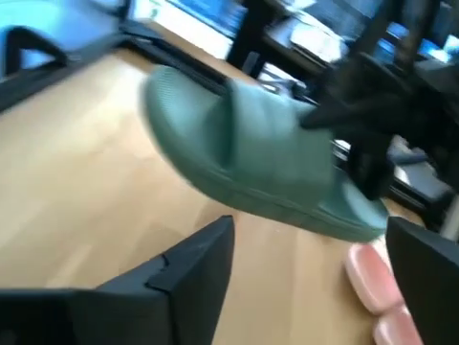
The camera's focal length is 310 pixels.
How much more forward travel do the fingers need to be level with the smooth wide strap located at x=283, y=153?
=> Roughly 0.116 m.
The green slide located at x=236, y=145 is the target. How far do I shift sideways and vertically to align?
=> 0.036 m left, then 0.004 m up.
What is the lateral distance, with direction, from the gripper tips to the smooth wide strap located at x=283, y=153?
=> 0.004 m left.
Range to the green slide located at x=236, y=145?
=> Roughly 0.206 m.
